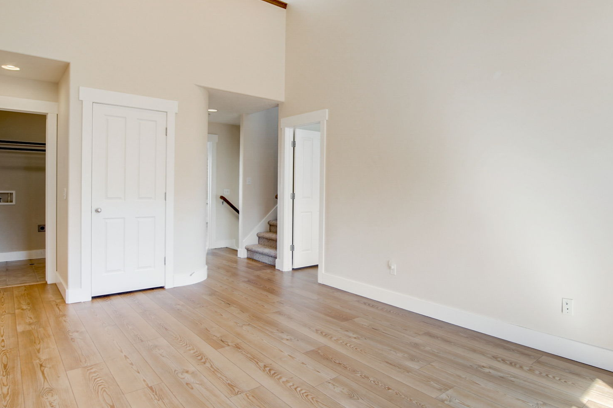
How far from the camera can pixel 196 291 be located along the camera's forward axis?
445cm

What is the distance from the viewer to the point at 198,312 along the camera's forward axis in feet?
12.3

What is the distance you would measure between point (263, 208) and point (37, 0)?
3.99m

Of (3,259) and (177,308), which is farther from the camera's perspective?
(3,259)

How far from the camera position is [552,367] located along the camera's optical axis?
8.49ft

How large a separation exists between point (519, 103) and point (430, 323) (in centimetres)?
200

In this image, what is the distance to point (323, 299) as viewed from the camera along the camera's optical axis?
13.6 feet

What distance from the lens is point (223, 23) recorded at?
186 inches

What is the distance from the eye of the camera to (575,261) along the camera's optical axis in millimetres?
2655

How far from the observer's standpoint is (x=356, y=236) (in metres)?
4.36

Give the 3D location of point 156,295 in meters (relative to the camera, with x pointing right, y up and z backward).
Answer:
(-1.60, -0.98, -4.28)

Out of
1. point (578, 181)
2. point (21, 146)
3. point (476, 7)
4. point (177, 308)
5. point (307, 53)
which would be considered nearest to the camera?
point (578, 181)

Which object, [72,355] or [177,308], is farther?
[177,308]

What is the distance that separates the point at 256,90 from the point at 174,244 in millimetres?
2191

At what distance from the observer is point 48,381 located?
248 centimetres

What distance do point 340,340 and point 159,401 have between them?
136 cm

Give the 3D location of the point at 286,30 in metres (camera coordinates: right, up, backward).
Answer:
(-0.27, 2.40, -5.27)

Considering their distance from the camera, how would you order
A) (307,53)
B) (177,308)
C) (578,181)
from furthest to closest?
(307,53)
(177,308)
(578,181)

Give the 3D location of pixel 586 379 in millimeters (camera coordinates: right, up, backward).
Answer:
(1800, -1123, -2426)

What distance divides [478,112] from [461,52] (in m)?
0.57

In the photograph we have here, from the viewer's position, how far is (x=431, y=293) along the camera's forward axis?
141 inches

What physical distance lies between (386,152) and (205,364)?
8.38 ft
